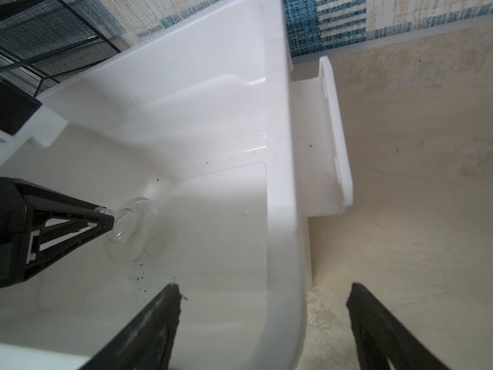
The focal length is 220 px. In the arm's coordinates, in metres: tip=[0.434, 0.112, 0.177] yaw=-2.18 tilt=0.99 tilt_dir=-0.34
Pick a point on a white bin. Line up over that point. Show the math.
White bin: at (188, 130)
Going straight down, the gripper lands at: (319, 296)
Error right in the picture ≈ -0.137 m
Error up in the picture ≈ 0.184 m
Picture right, in the arm's axes = (cos(yaw), sin(yaw)) = (cos(-2.18), sin(-2.18)) = (-0.572, -0.820)
Picture up, in the arm's axes = (-sin(yaw), cos(yaw)) = (0.820, -0.572)
Move = error right * picture right + error up * picture up = -0.137 * (-0.572, -0.820) + 0.184 * (0.820, -0.572) = (0.229, 0.007) m
Target = tip + move = (0.434, 0.112) + (0.229, 0.007) = (0.663, 0.119) m
Length of the move = sqrt(0.229^2 + 0.007^2) = 0.229 m
Lined up before moving (within 0.02 m)? 0.229 >= 0.02, so no
